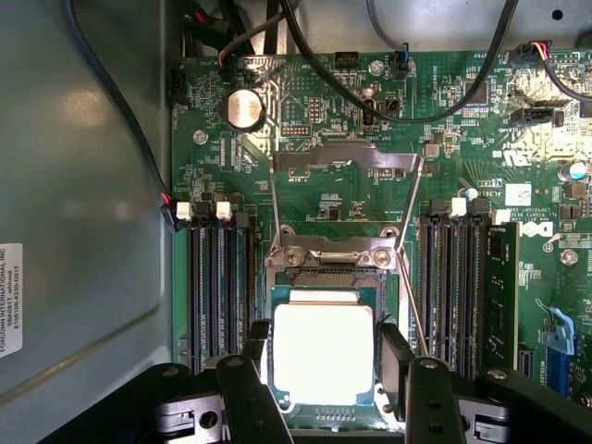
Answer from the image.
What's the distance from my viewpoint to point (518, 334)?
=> 19.1 cm
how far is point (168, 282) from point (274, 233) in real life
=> 6.4 cm
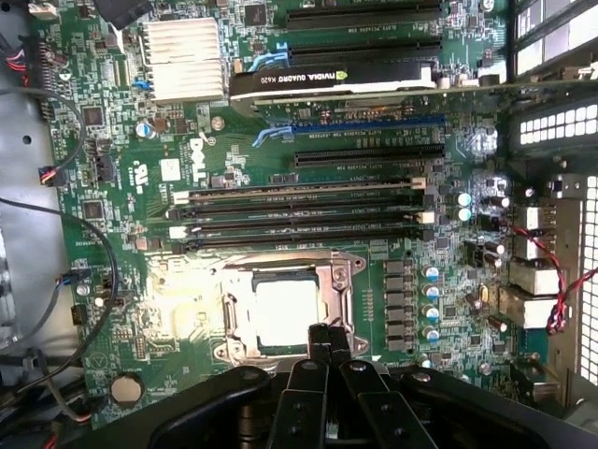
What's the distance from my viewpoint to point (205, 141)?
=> 23.0 cm
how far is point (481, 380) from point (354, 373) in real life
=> 18.9 cm
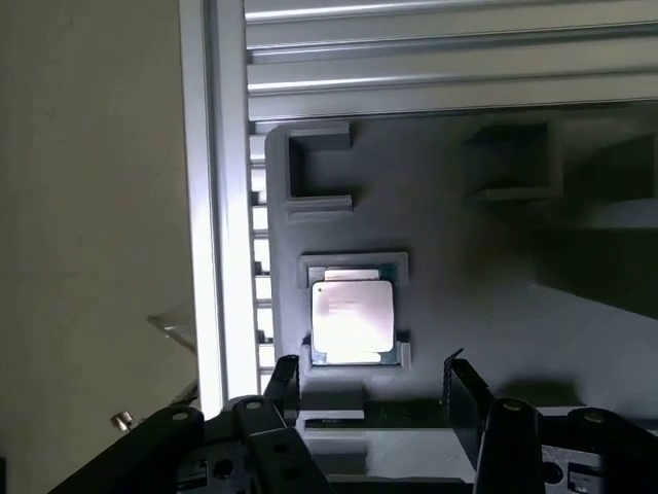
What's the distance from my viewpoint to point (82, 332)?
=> 113.2 cm
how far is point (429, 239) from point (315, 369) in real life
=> 9.2 cm
